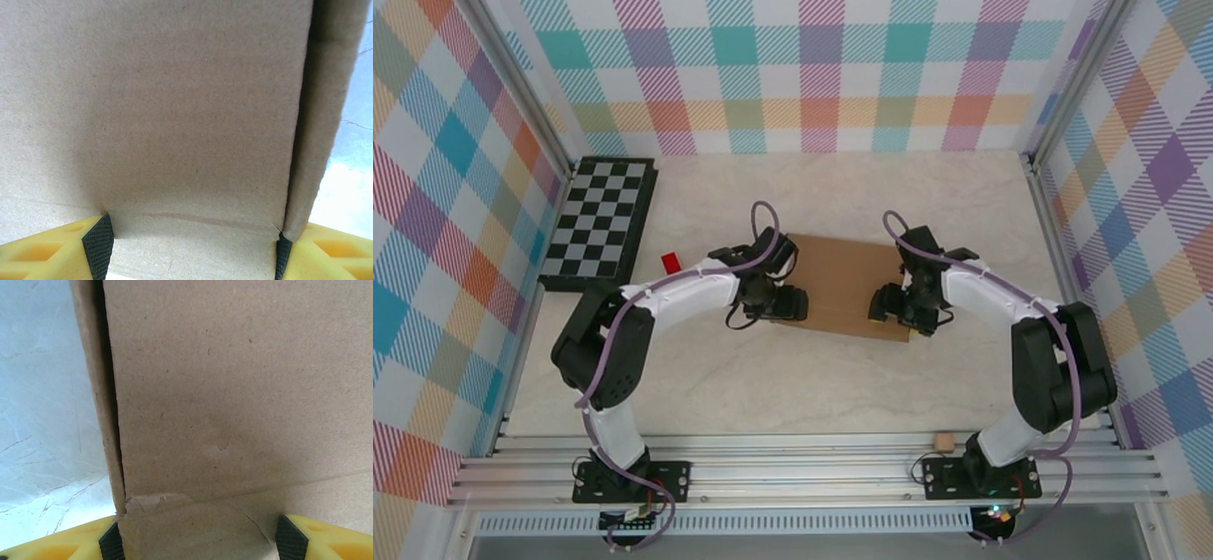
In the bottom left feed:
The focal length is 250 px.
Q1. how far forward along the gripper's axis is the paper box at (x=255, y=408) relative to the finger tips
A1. 0.3 in.

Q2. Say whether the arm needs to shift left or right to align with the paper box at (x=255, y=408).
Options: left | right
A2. right

